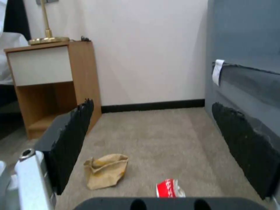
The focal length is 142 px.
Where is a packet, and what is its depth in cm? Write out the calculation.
Position in the image: (169, 187)
Endpoints: (156, 188), (181, 187)
Span in pixels = sqrt((181 - 156)^2 + (188 - 187)^2) = 25 px
True span: about 8.9 cm
Depth = focal length * true span / span in pixels = 142 * 8.9 / 25 = 50.6 cm
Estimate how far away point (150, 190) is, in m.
0.53
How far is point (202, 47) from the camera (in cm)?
100.6
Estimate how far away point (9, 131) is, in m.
1.09
